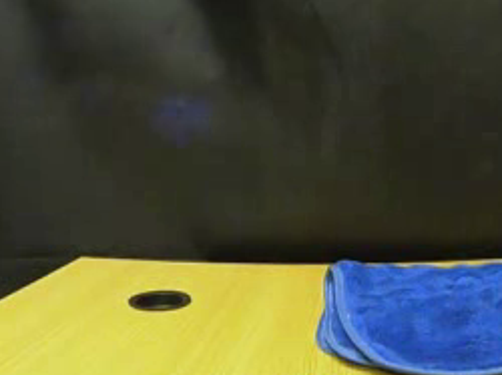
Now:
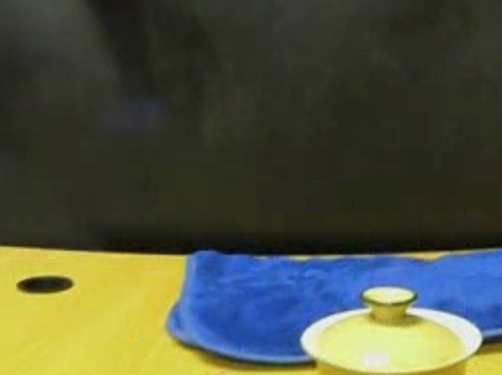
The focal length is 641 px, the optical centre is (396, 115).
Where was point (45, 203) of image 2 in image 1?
[143, 210]
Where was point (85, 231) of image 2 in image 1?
[187, 240]
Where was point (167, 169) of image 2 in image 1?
[284, 174]
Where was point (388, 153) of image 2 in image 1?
out of view
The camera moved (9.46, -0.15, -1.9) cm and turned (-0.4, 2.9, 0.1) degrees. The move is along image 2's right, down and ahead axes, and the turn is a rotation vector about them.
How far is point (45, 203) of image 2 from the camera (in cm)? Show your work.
Match in image 1: (143, 210)
Lens distortion: too large to triangulate
Depth by eye ≈ 61.6 cm
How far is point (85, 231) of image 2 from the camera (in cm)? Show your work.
Match in image 1: (187, 240)
Lens distortion: too large to triangulate
Depth by eye ≈ 62.7 cm
